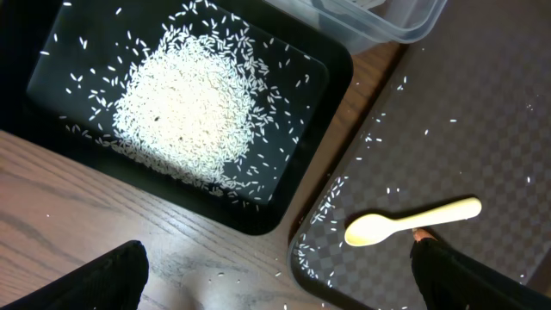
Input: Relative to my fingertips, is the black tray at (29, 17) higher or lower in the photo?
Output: higher
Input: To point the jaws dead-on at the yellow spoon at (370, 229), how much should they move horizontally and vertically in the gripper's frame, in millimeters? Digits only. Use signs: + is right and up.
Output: [100, -131]
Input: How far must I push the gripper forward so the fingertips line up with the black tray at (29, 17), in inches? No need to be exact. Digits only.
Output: 7
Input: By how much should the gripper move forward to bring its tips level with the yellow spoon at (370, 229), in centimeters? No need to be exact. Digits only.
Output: 16
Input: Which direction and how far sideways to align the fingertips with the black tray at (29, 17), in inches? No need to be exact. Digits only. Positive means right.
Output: -8
